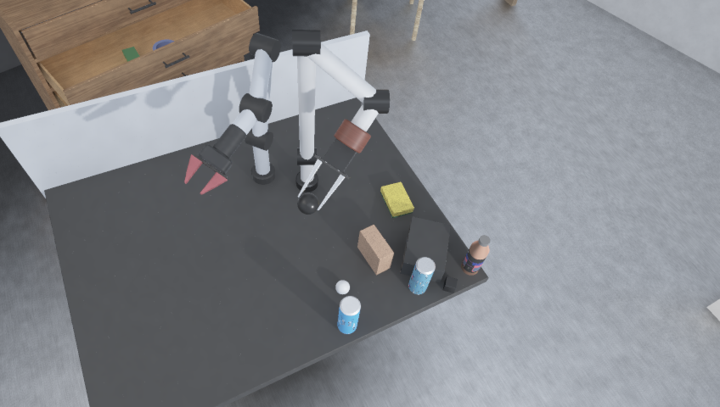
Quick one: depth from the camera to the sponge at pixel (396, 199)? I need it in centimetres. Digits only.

160

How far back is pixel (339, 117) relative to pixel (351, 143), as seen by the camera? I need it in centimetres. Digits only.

69

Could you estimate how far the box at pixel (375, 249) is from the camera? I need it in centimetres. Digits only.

141

